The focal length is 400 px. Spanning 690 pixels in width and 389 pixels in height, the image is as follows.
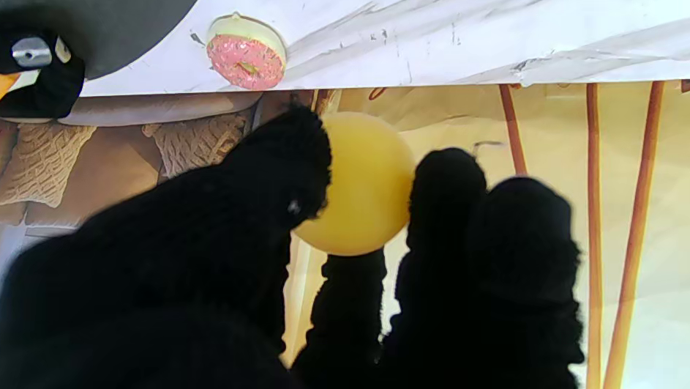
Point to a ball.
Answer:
(358, 184)

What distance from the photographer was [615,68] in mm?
436

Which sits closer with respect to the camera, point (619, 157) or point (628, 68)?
point (628, 68)

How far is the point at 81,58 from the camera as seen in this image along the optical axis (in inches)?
8.44

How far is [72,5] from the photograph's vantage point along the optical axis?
0.621 ft

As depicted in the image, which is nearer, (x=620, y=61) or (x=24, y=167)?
(x=620, y=61)

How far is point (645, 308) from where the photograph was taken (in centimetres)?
42.7

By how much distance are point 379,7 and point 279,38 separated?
11.0 cm

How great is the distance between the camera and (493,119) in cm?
53.3

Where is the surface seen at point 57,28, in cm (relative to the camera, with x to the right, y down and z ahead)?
(-14.7, -8.5, 19.2)

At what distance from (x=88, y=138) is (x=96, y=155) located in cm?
5.4

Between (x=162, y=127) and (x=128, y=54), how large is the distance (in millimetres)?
494

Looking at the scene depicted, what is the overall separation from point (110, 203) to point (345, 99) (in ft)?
1.48

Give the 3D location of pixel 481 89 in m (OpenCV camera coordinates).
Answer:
(0.174, -0.135, 0.551)

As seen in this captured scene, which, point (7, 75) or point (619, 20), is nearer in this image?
point (7, 75)

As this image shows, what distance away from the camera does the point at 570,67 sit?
17.29 inches

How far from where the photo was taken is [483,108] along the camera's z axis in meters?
0.54

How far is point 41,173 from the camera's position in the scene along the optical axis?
75.0 centimetres
